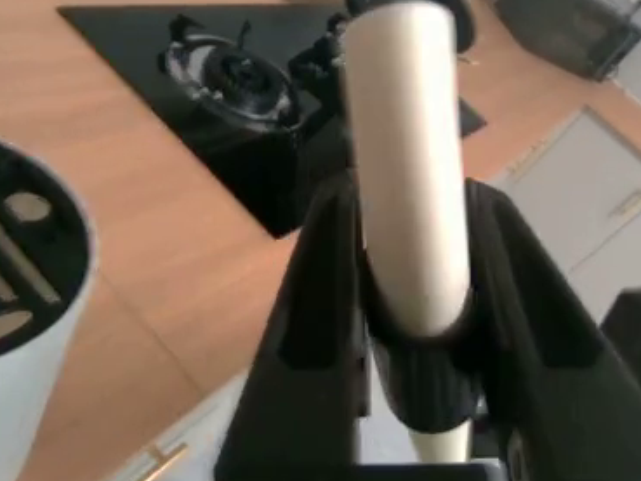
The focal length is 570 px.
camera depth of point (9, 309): 24.8 cm
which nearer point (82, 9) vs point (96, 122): point (96, 122)
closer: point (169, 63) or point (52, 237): point (52, 237)
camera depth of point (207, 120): 72.5 cm
